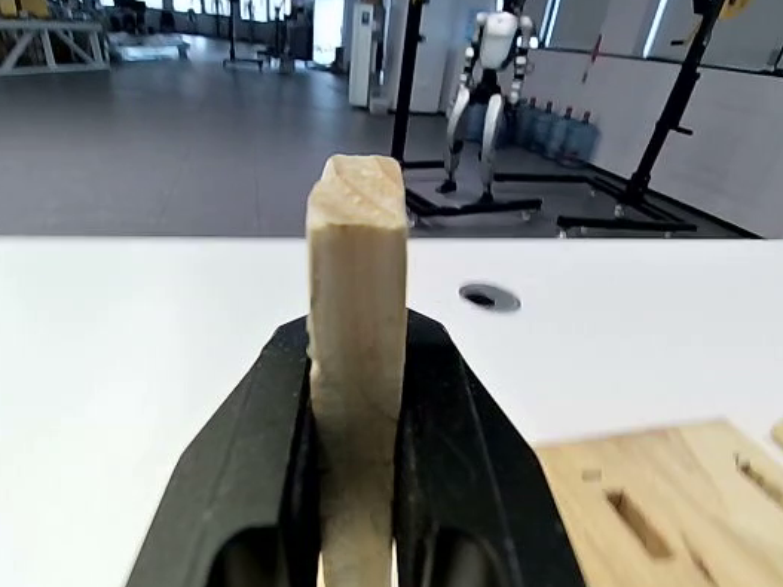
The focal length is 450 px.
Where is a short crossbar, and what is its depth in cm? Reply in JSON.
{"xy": [357, 229], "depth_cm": 5.7}
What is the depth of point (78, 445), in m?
0.251
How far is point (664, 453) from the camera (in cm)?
24.9
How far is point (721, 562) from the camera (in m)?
0.197
